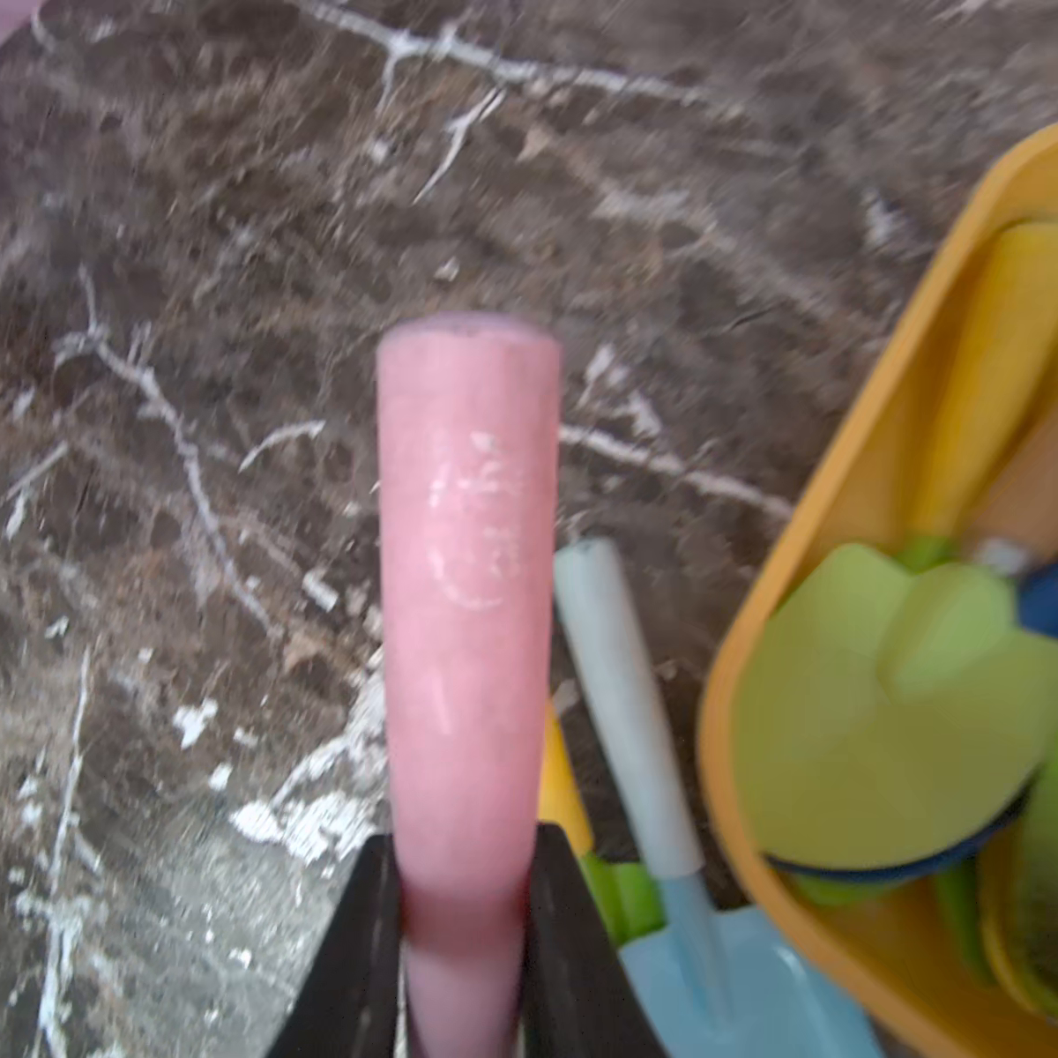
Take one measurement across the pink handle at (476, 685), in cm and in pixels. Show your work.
Real size ~ 1.9 cm
Opposite edges: (385, 685), (544, 685)
Size in pixels = 544 - 385 = 159 px
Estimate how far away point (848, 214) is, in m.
0.25
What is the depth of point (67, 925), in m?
0.23
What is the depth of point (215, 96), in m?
0.34
